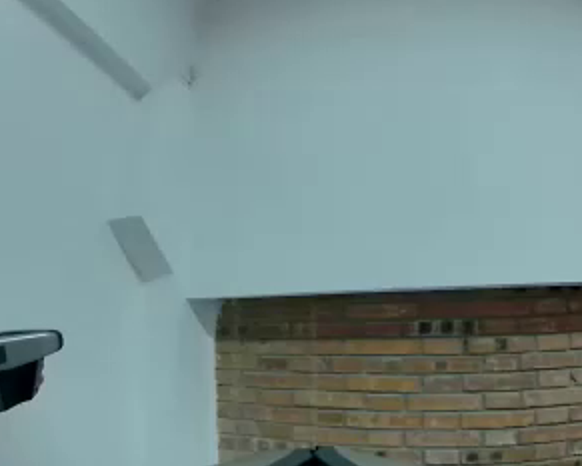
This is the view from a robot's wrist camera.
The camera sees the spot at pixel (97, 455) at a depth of 59.4 centimetres.
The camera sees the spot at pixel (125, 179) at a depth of 95.3 centimetres.
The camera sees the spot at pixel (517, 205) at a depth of 71.9 centimetres.
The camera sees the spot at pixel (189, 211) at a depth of 104.9 centimetres.
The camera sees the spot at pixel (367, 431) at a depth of 77.8 centimetres.
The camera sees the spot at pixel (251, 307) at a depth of 104.1 centimetres.
